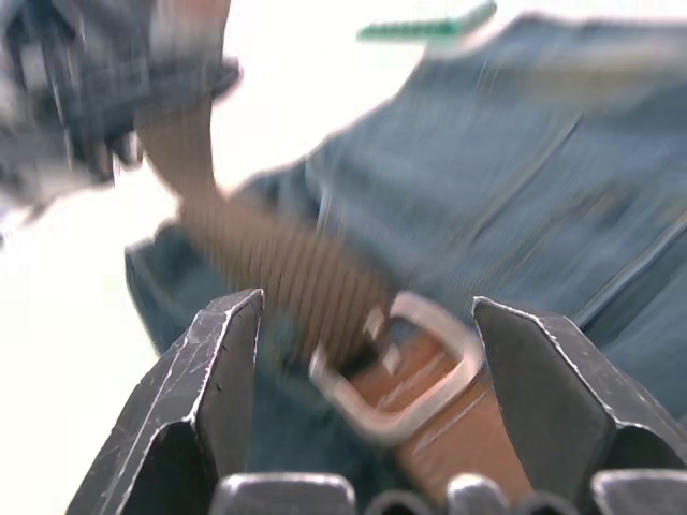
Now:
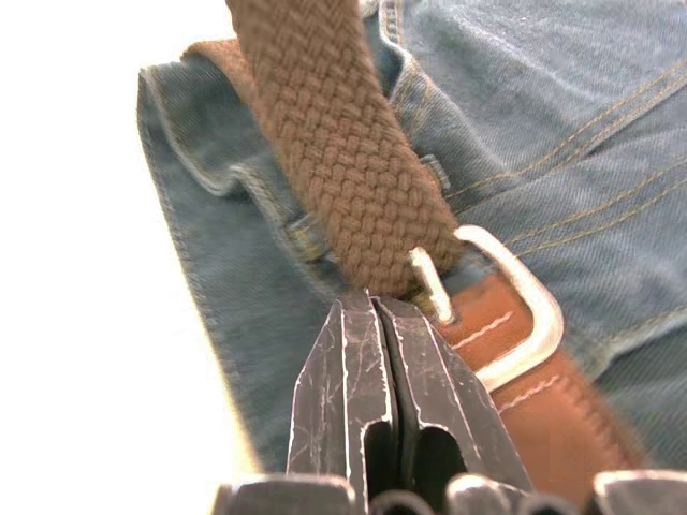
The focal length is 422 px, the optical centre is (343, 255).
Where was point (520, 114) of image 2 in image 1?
[422, 215]
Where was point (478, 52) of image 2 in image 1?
[385, 176]
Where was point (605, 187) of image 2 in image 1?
[491, 256]
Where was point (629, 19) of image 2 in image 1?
[491, 131]
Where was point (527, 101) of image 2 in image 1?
[427, 204]
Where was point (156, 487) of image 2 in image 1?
out of view
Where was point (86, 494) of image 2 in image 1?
out of view
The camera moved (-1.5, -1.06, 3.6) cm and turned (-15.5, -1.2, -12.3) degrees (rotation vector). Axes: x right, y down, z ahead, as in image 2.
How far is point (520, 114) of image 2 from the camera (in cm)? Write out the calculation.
Same point in image 1: (422, 215)
Lens distortion: small
Corrected for the turn = (422, 215) rotated by (15.5, 1.2, 12.3) degrees = (456, 115)
Parallax in x = 456 - 520 = -64 px
Pixels from centre = 456 - 343 = 113 px
Depth = (focal length · move right - pixels from centre · move ahead) / parallax = (422 · (-1.5) - 113 · 3.6) / (-64) = (-633 - 406.8) / (-64) = -1039.8 / (-64) = 16.2 cm
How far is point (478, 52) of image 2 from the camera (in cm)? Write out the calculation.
Same point in image 1: (385, 176)
Lens distortion: small
Corrected for the turn = (385, 176) rotated by (15.5, 1.2, 12.3) degrees = (429, 62)
Parallax in x = 429 - 478 = -49 px
Pixels from centre = 429 - 343 = 86 px
Depth = (focal length · move right - pixels from centre · move ahead) / parallax = (422 · (-1.5) - 86 · 3.6) / (-49) = (-633 - 309.6) / (-49) = -942.6 / (-49) = 19.2 cm
